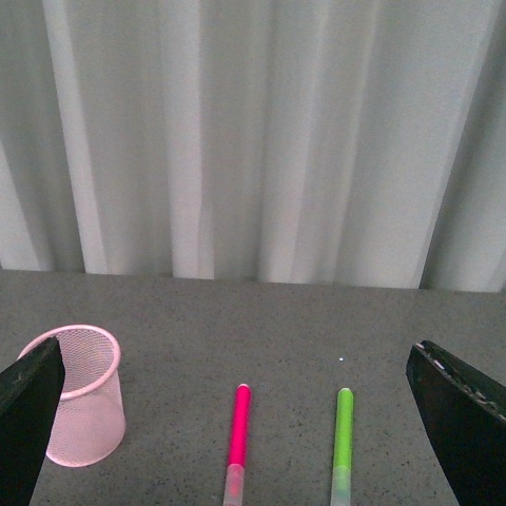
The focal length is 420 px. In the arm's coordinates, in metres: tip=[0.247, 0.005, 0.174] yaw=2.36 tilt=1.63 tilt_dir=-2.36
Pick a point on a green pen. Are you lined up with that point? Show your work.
Green pen: at (342, 444)
Going straight down, the gripper lands: below the image
Error right in the image ≈ 0.122 m
Error up in the image ≈ 0.186 m
Image right, in the arm's axes = (cos(yaw), sin(yaw)) = (cos(2.36), sin(2.36)) = (-0.710, 0.704)
Image up, in the arm's axes = (-sin(yaw), cos(yaw)) = (-0.704, -0.710)
Move = error right × image right + error up × image up = 0.122 × (-0.710, 0.704) + 0.186 × (-0.704, -0.710) = (-0.218, -0.046) m
Goal = tip + move = (0.247, 0.005) + (-0.218, -0.046) = (0.029, -0.041) m
Length of the move = √((-0.218)² + (-0.046)²) = 0.223 m
Lined up (within 0.02 m)? 0.223 ≥ 0.02, so no
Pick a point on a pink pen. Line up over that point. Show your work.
Pink pen: at (237, 441)
Going straight down, the gripper lands: below the image
Error right in the image ≈ 0.025 m
Error up in the image ≈ 0.193 m
Image right, in the arm's axes = (cos(yaw), sin(yaw)) = (cos(2.36), sin(2.36)) = (-0.710, 0.704)
Image up, in the arm's axes = (-sin(yaw), cos(yaw)) = (-0.704, -0.710)
Move = error right × image right + error up × image up = 0.025 × (-0.710, 0.704) + 0.193 × (-0.704, -0.710) = (-0.154, -0.119) m
Goal = tip + move = (0.247, 0.005) + (-0.154, -0.119) = (0.093, -0.114) m
Length of the move = √((-0.154)² + (-0.119)²) = 0.195 m
Lined up before moving (within 0.02 m)? 0.195 ≥ 0.02, so no
